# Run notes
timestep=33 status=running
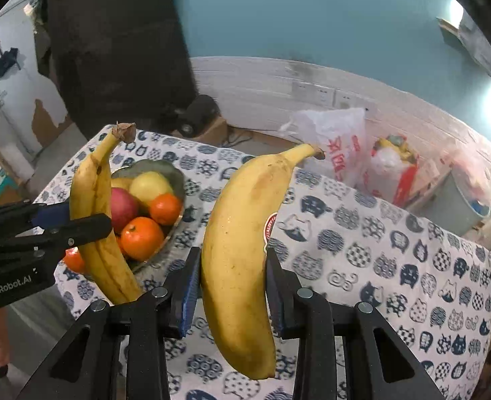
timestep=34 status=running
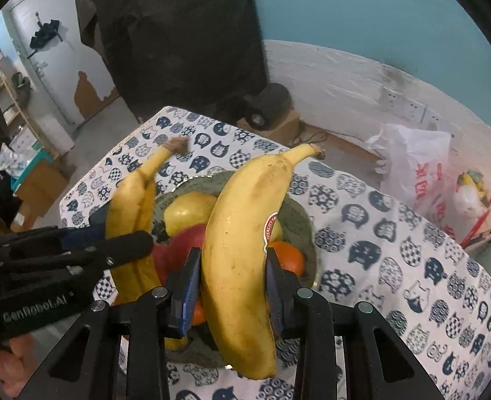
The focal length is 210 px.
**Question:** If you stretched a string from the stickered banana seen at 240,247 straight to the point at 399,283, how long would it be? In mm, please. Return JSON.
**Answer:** {"estimate_mm": 219}

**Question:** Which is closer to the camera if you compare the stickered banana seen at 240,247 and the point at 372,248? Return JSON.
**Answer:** {"estimate": "stickered banana seen at 240,247"}

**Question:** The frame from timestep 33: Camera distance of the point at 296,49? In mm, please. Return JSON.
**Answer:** {"estimate_mm": 586}

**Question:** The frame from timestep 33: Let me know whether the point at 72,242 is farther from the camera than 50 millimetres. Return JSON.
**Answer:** {"estimate": true}

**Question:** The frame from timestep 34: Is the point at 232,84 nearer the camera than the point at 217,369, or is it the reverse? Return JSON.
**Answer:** {"estimate": "point at 217,369"}

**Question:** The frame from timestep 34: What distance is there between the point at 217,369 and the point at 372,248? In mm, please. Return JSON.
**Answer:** {"estimate_mm": 223}

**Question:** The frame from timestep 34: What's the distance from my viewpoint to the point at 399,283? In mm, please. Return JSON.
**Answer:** {"estimate_mm": 181}

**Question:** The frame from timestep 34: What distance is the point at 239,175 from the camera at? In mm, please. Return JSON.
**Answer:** {"estimate_mm": 115}

